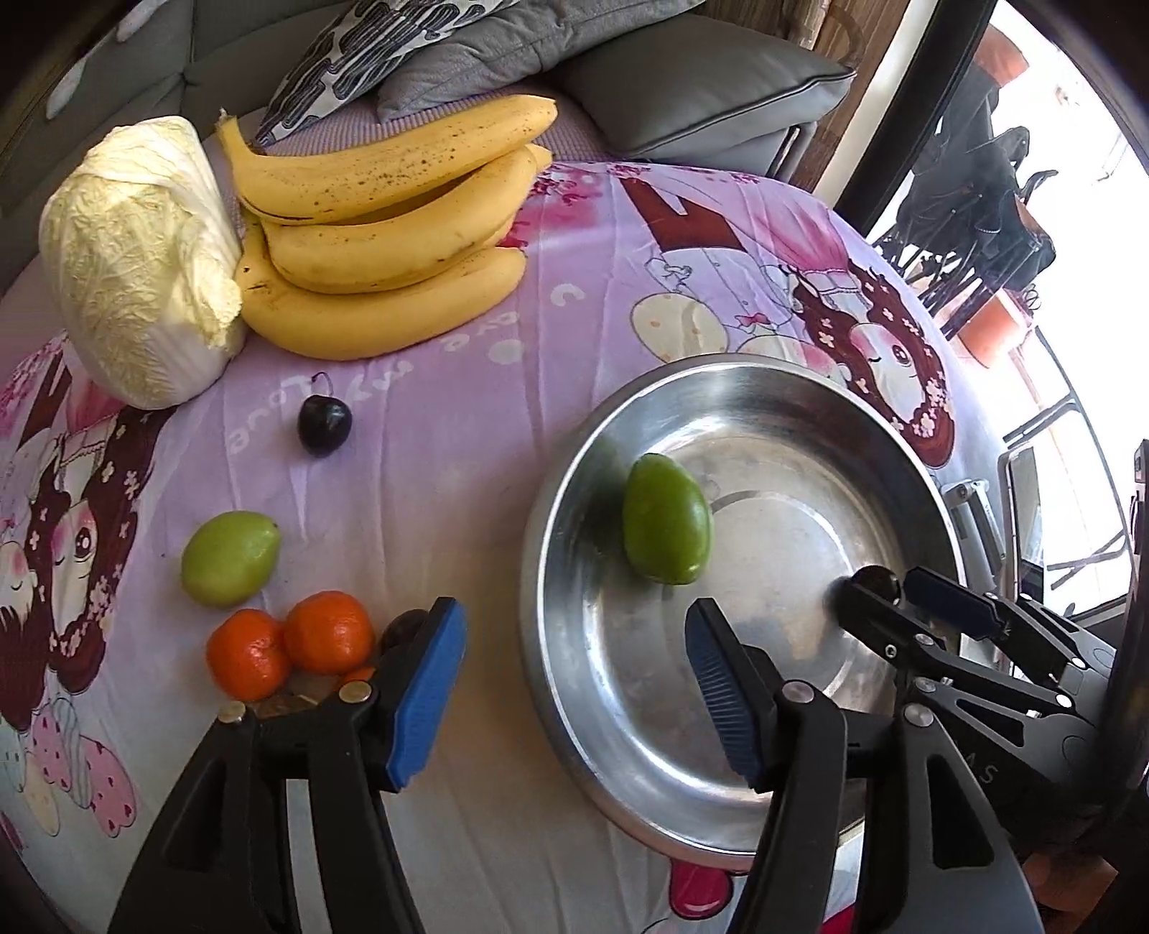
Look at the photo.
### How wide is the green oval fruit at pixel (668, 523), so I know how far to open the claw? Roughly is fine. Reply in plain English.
The width across the green oval fruit at pixel (668, 523) works out to 3 cm.

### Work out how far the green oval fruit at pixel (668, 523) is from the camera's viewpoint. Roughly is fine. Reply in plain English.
The green oval fruit at pixel (668, 523) sits 16 cm from the camera.

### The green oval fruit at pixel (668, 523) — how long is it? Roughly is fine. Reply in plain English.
At its longest, the green oval fruit at pixel (668, 523) measures roughly 5 cm.

